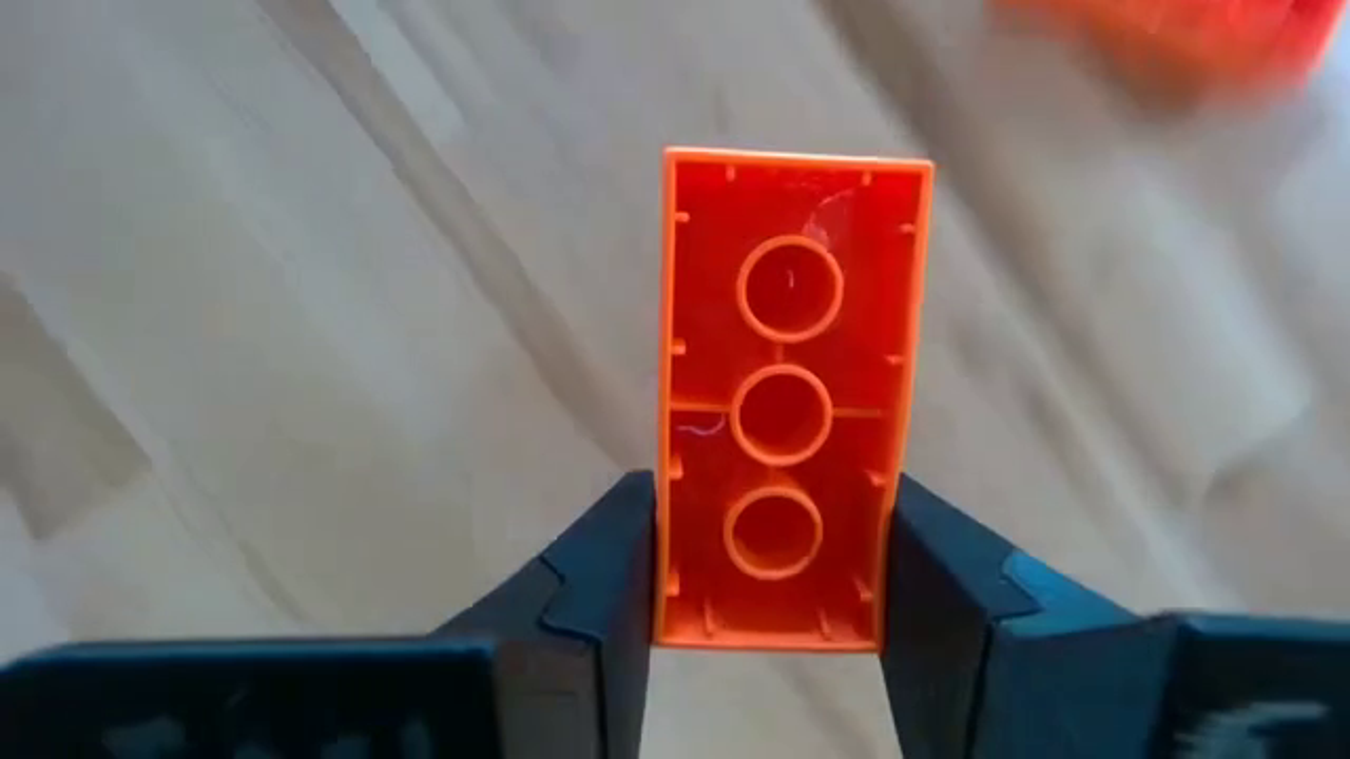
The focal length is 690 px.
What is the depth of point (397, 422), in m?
0.150
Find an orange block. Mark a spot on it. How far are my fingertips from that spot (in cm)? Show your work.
Where the fingertips would meet: pixel (753, 496), depth: about 10.9 cm
Orange block: pixel (794, 228), depth: about 8.2 cm
Ahead = object depth - fingertip depth = 8.2 - 10.9 = -2.7 cm
Right of the fingertips: about 0.2 cm
Down from the fingertips: about -3.7 cm
Distance = sqrt(ahead^2 + right^2 + down^2) = sqrt((-2.7)^2 + 0.2^2 + (-3.7)^2) = 4.6 cm
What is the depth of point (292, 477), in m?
0.150
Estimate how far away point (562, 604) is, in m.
0.064
